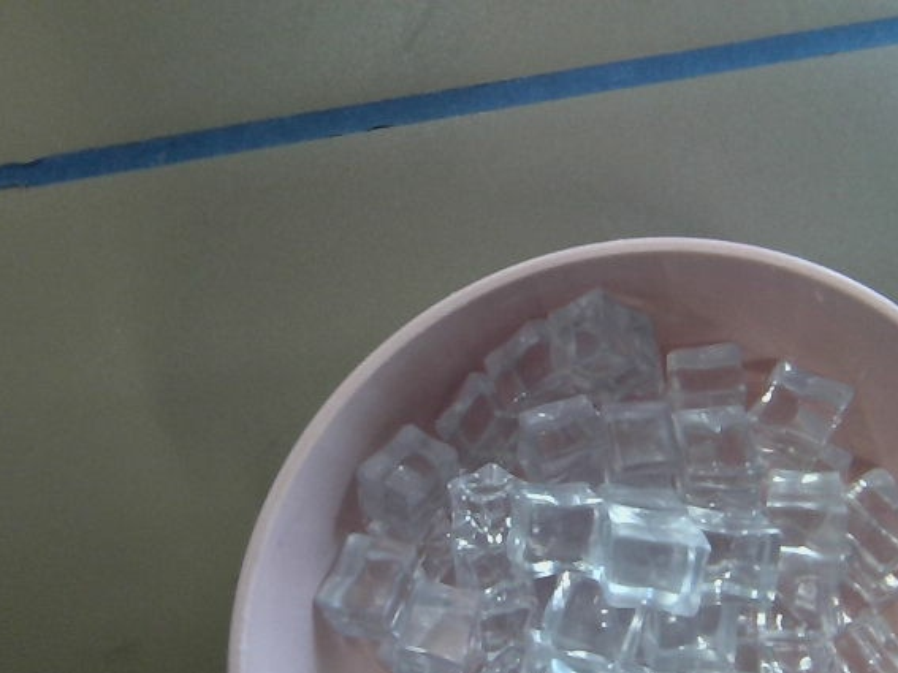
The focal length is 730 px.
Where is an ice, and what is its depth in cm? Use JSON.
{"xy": [361, 594], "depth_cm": 21.1}
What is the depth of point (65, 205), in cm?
25.9
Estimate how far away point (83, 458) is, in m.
0.26
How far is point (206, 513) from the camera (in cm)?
26.1
